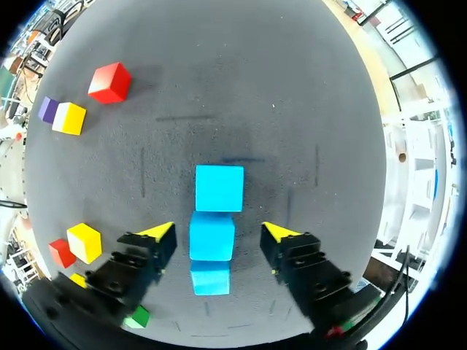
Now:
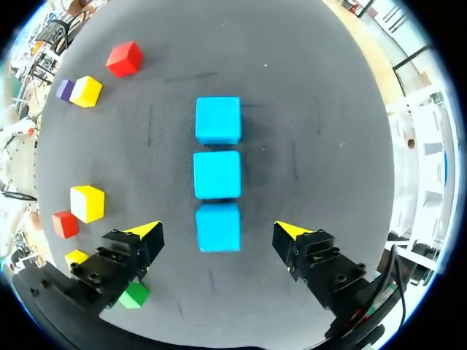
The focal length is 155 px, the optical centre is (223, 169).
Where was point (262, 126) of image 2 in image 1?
[260, 182]
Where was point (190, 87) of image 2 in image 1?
[185, 131]
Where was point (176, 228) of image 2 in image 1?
[174, 269]
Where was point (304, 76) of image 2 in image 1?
[310, 119]
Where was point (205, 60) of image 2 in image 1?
[203, 94]
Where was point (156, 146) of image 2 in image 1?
[150, 197]
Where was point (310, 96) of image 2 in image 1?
[313, 144]
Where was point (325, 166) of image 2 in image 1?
[316, 215]
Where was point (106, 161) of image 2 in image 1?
[98, 203]
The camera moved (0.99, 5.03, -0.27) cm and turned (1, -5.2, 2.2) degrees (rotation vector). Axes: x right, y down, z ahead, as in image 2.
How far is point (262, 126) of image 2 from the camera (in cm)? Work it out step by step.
In image 1: (260, 182)
Lens distortion: small
With the camera's turn undone = (260, 182) rotated by (-1, 5.2, -2.2) degrees = (276, 183)
Parallax in y = 183 - 126 = 57 px
Pixels from centre = 183 - 169 = 14 px
Depth = (focal length × move down - pixels from centre × move ahead) / parallax = (155 × 5.03 - 14 × (-0.27)) / 57 = (779.65 - (-3.78)) / 57 = 783.43 / 57 = 13.7 cm
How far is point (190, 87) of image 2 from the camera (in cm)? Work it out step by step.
In image 1: (185, 131)
Lens distortion: too large to triangulate
Depth ≈ 13.1 cm
